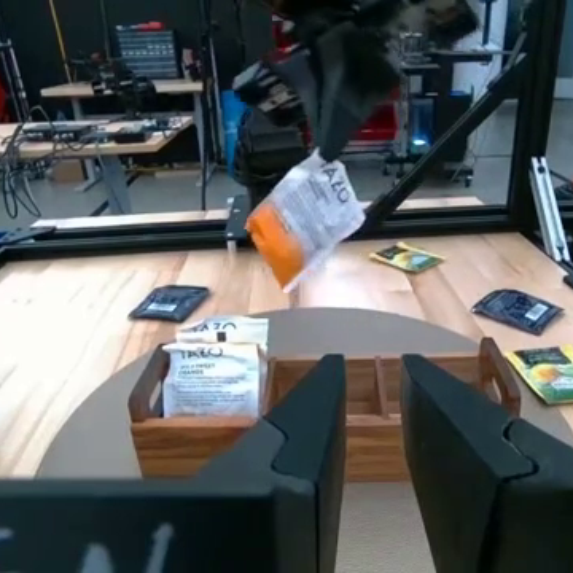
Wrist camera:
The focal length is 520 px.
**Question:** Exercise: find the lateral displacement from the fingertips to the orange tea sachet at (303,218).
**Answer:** 2.6 cm to the left

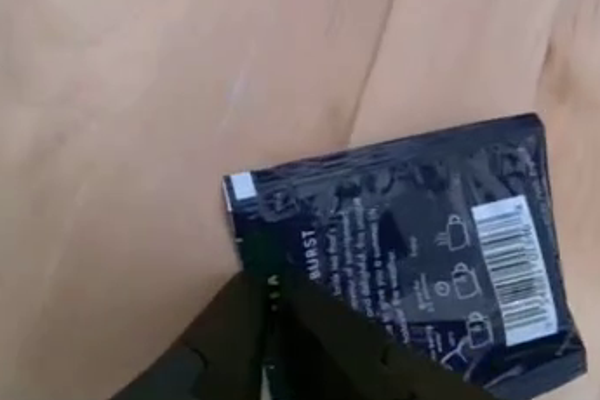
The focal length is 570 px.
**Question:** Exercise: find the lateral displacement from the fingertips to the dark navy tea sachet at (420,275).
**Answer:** 2.4 cm to the right

